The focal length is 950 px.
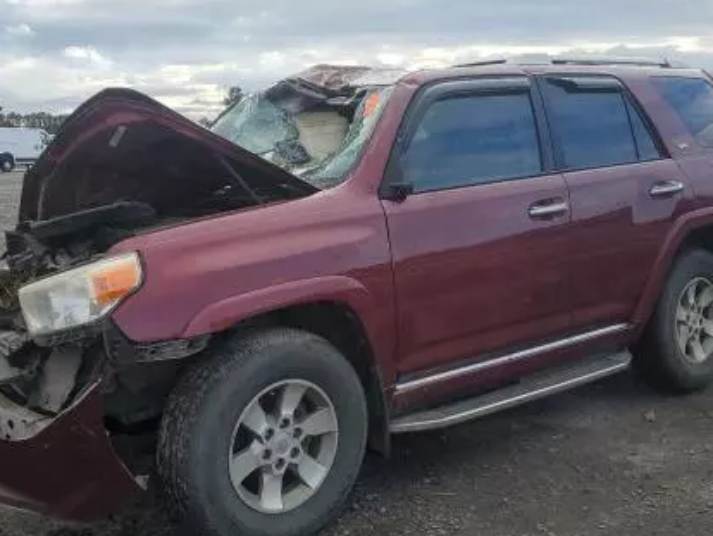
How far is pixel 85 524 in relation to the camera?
11.3 feet

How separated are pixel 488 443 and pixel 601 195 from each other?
1.36 m

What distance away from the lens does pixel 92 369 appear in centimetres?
331

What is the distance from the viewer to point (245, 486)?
360 cm

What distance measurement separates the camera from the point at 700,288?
18.1 feet

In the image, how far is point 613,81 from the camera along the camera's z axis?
5.20 m

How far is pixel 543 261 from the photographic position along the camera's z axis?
14.6 ft

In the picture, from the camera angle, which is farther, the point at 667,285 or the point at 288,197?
the point at 667,285

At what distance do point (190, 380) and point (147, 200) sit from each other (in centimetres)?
132

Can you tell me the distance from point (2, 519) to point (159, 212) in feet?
4.96

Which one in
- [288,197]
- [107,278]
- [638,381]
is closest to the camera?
[107,278]

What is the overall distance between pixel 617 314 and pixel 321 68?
2.20m

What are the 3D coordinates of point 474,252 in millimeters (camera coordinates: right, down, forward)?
(514, -66, 4162)

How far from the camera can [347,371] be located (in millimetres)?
3695

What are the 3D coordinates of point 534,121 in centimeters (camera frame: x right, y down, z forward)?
(86, -71, 468)

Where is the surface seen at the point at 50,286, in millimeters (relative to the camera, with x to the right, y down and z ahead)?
(-1065, 66, 3272)

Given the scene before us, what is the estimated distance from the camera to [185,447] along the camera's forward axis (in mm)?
3282

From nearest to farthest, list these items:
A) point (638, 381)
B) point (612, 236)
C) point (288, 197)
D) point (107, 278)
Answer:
point (107, 278) → point (288, 197) → point (612, 236) → point (638, 381)

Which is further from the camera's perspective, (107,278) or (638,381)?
(638,381)

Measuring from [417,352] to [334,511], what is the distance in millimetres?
763

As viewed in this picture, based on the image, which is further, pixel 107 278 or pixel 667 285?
pixel 667 285

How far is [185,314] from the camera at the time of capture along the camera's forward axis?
10.8 feet

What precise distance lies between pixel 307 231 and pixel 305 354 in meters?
0.48
